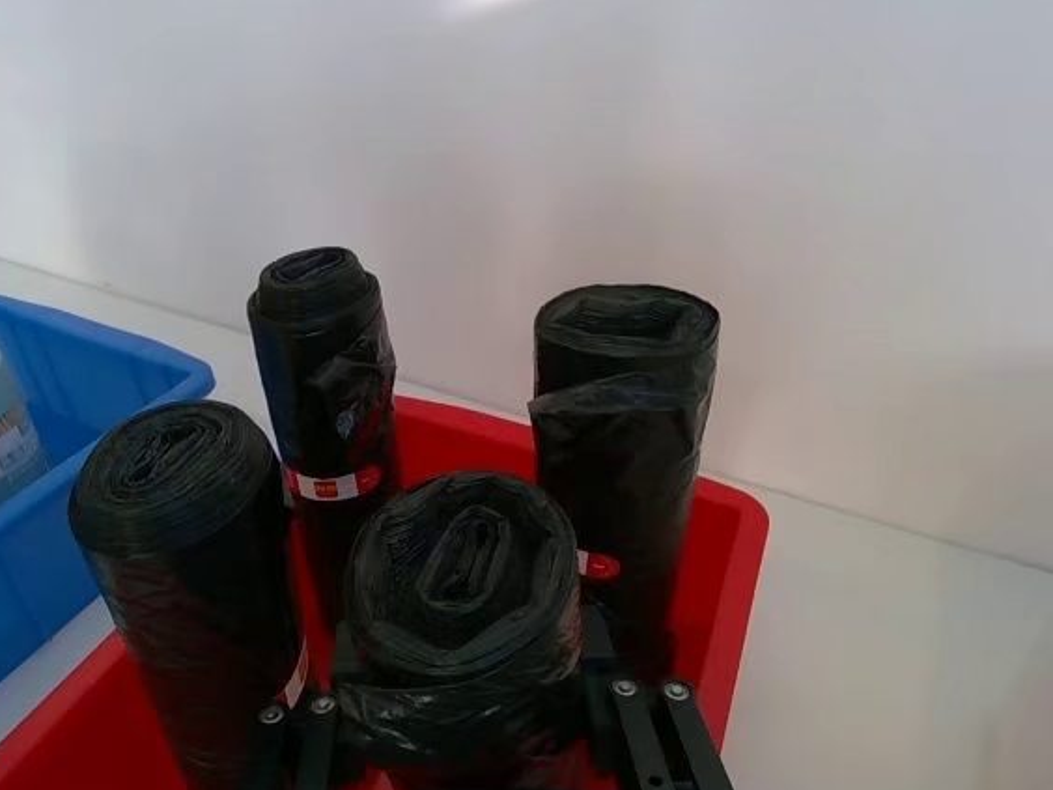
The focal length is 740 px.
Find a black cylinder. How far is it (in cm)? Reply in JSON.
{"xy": [180, 518], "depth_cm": 13.9}
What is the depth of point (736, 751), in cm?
26.3
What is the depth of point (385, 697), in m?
0.115
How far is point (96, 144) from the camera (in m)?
0.478
